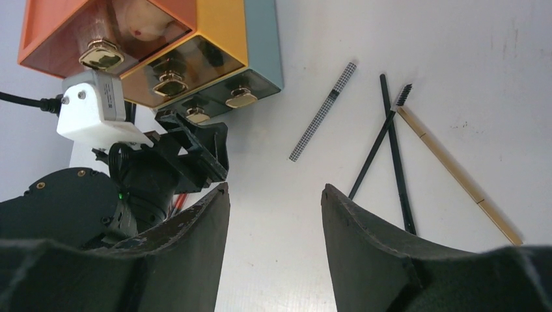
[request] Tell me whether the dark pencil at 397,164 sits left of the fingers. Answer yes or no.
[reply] no
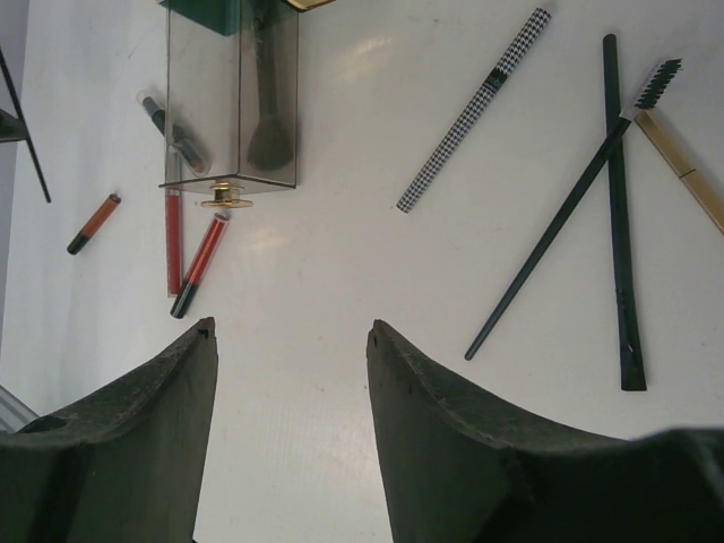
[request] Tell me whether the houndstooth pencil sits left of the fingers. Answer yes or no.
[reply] no
